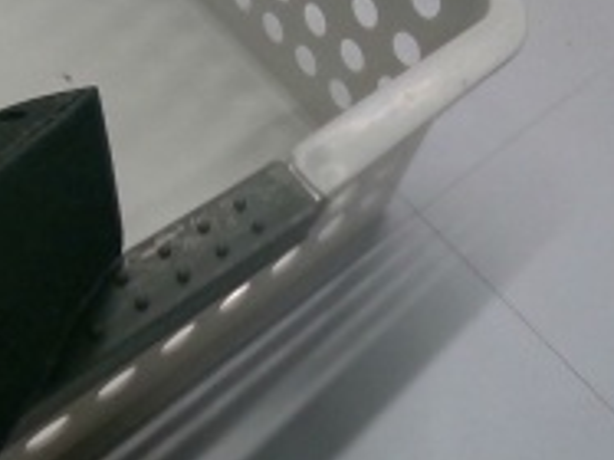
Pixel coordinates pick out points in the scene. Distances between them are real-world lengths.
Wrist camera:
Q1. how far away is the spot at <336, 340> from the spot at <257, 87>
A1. 0.084m

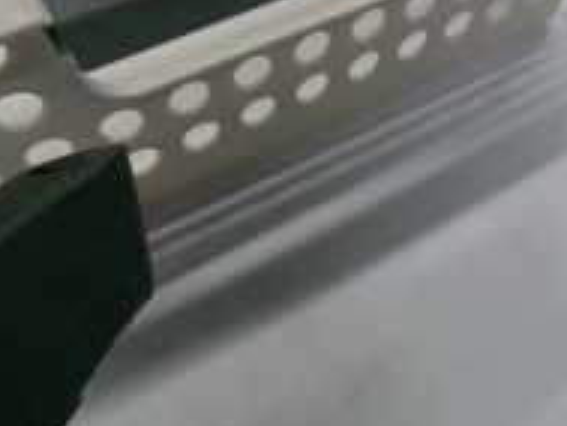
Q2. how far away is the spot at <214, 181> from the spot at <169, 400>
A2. 0.055m

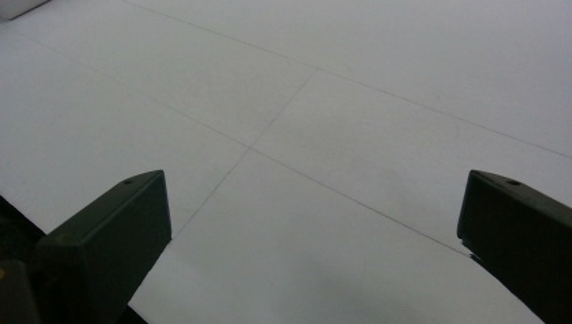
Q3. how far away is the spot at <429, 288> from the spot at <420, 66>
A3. 0.168m

